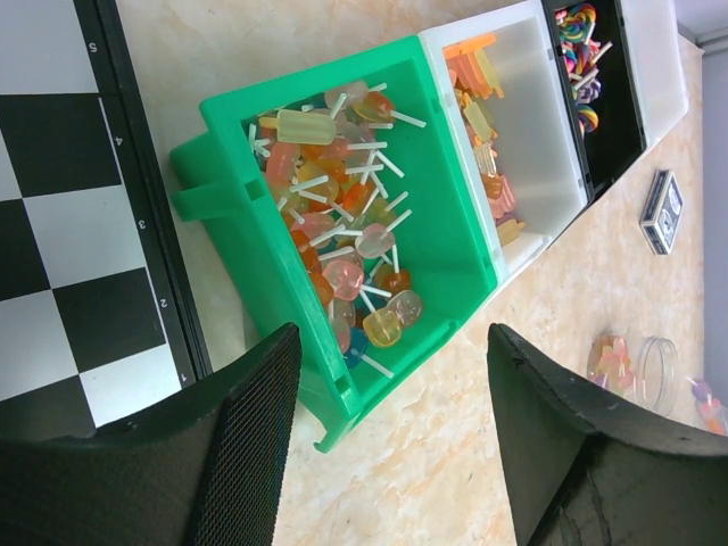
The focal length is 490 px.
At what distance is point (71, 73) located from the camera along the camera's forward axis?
0.200 meters

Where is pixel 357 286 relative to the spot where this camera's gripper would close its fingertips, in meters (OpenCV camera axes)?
(-0.013, -0.012, 0.124)

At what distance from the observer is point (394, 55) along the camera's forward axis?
9.01 inches

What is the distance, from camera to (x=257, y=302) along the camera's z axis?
254mm

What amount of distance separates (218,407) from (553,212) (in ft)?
1.072

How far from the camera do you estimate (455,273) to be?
0.942ft

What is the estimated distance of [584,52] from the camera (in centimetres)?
37.3

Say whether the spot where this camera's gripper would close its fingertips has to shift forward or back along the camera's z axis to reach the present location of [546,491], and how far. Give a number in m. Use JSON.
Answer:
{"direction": "back", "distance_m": 0.059}

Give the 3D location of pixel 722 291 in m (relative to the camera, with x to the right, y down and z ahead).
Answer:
(0.592, 0.031, 0.767)

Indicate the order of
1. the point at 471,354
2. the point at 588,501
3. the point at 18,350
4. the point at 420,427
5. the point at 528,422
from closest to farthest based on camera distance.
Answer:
the point at 588,501 → the point at 528,422 → the point at 18,350 → the point at 420,427 → the point at 471,354

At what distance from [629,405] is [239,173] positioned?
0.479 ft

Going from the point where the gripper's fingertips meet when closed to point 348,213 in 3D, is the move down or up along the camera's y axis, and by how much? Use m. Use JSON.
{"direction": "up", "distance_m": 0.050}

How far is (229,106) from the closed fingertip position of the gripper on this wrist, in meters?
0.102

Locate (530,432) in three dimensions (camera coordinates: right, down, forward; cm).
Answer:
(3.5, 3.4, 10.1)

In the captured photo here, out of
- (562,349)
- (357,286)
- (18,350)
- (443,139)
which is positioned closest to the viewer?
(18,350)

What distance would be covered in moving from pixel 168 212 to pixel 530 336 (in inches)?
13.18

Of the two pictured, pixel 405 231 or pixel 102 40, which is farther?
pixel 405 231

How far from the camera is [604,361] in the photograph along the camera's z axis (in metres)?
0.511

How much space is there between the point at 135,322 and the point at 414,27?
0.878 feet

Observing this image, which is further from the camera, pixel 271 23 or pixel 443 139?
pixel 271 23

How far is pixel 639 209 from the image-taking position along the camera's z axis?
589 millimetres

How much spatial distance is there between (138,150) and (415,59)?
13.3cm

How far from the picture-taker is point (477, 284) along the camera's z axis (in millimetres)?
280

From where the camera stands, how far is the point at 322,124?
231 mm

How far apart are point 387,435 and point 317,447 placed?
0.082 meters

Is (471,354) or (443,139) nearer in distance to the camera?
(443,139)

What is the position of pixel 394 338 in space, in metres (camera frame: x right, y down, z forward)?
(0.018, 0.039, 0.292)
